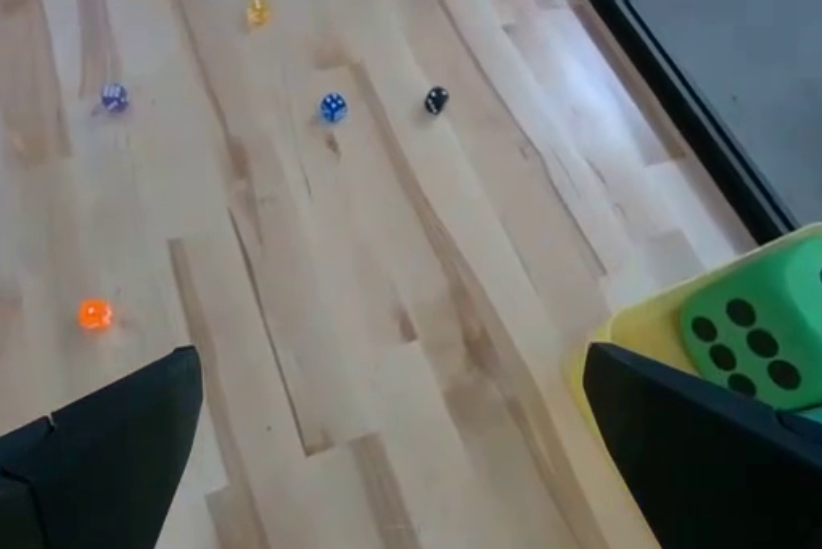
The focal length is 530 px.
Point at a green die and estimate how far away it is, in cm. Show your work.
Location: (776, 324)
Opposite edges: (761, 257), (820, 404)
Apparent span = √((820 - 761)² + (404 - 257)²) = 158 px
Real span ≈ 8.1 cm
Depth = focal length × real span / apparent span = 530 × 8.1 / 158 = 27.2 cm
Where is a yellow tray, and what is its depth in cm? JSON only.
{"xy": [641, 329], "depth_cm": 34.1}
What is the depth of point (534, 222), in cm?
36.9
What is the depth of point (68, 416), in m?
0.075
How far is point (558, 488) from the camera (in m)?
0.299
